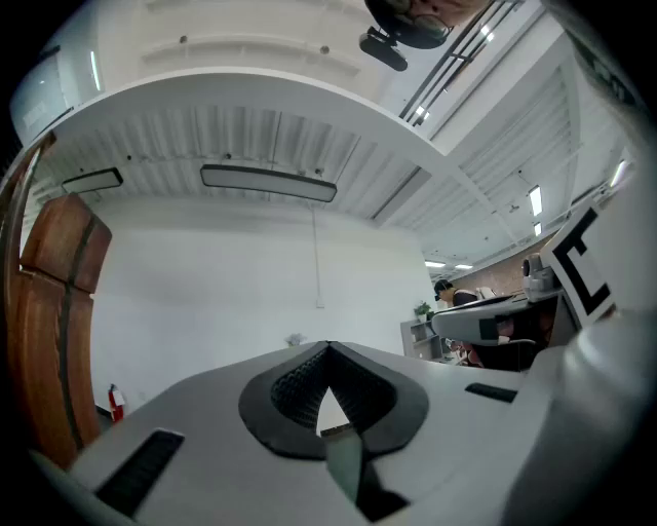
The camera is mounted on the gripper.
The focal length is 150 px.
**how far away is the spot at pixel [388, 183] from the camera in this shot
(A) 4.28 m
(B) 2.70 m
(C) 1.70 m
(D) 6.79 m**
(C)

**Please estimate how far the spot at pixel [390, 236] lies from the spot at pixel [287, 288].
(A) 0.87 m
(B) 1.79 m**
(B)

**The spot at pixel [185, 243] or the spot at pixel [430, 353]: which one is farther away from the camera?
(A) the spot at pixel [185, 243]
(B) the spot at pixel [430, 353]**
(B)

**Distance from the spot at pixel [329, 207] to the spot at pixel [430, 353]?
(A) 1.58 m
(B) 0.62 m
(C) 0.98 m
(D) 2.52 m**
(D)

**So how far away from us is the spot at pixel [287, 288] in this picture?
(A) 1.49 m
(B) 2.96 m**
(A)

